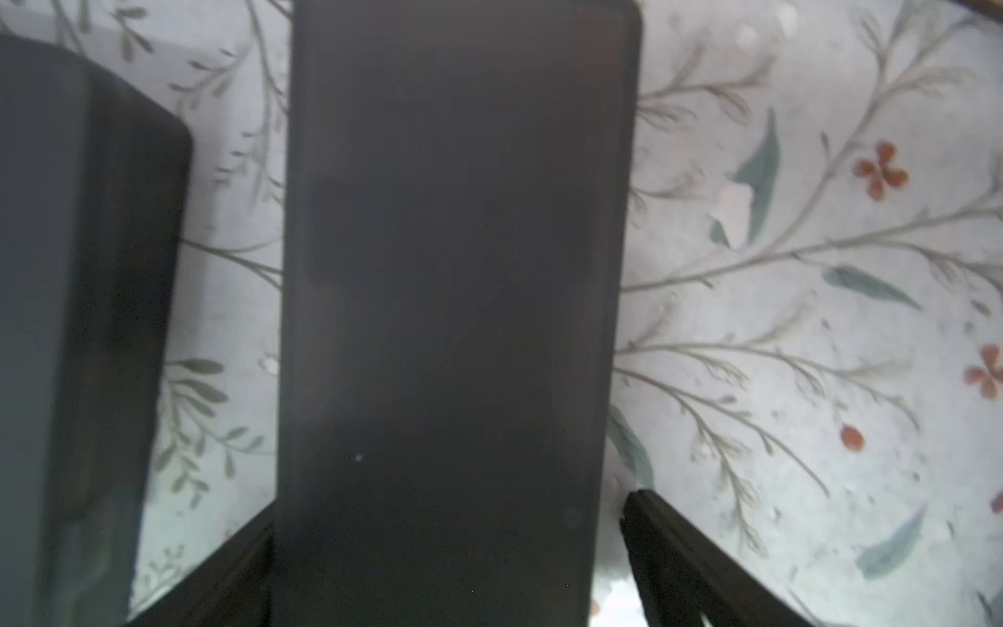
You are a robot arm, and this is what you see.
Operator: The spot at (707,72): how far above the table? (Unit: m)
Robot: 0.000 m
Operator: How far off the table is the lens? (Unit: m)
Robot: 0.091 m
